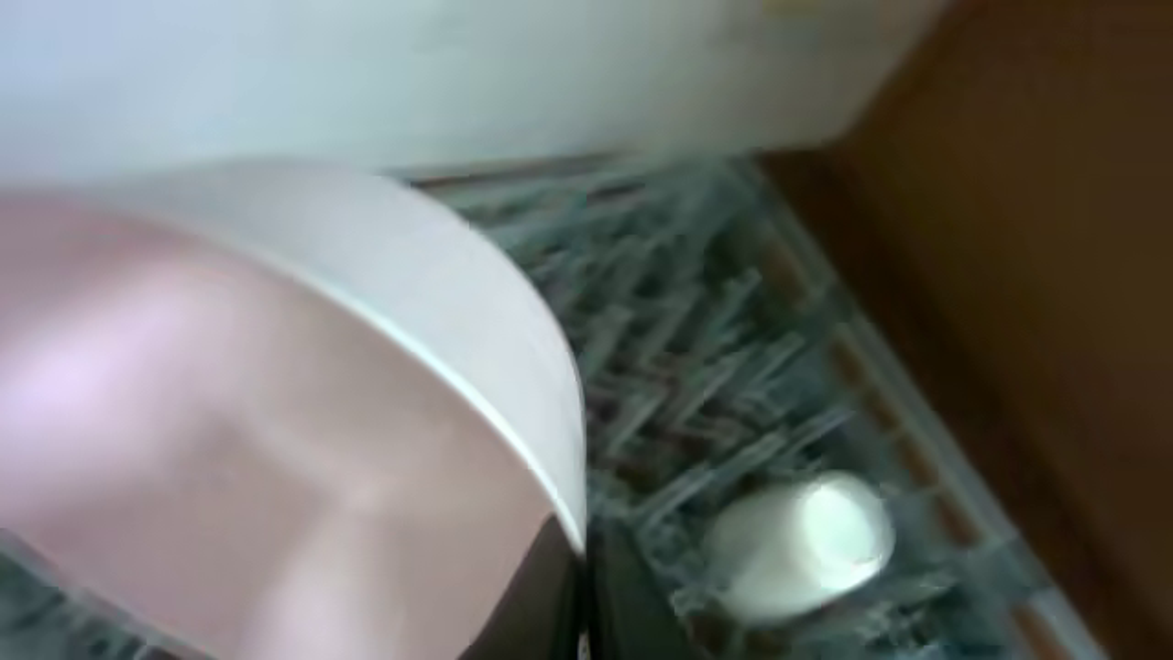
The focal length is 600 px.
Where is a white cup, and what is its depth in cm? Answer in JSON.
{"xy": [803, 543], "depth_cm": 31.5}
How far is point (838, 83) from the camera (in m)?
0.590
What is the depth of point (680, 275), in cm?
48.9
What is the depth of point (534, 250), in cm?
46.0
